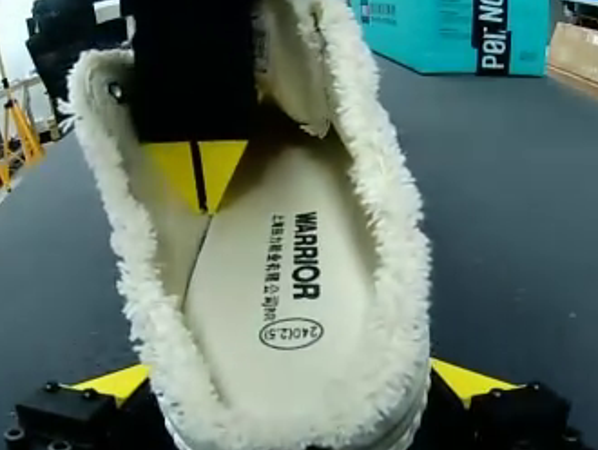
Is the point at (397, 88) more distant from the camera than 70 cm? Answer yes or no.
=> no
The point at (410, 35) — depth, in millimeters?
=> 456 mm
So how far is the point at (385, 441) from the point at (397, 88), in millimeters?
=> 401 mm
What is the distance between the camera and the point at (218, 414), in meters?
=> 0.068 m
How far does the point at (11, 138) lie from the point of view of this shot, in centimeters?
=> 259.6 cm
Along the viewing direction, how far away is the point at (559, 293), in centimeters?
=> 13.0 cm
